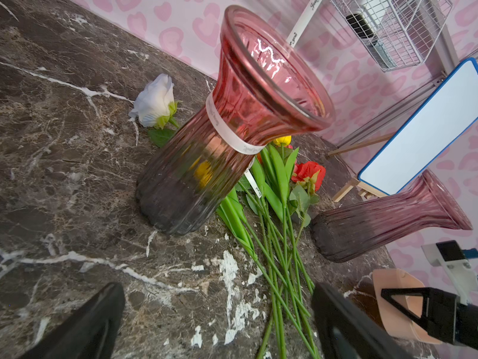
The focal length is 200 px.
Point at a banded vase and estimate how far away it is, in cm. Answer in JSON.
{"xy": [217, 155], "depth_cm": 16.5}
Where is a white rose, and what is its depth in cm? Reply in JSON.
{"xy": [154, 102], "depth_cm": 27.9}
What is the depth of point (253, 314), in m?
0.278
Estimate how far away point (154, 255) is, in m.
0.242
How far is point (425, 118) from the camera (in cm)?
46.2
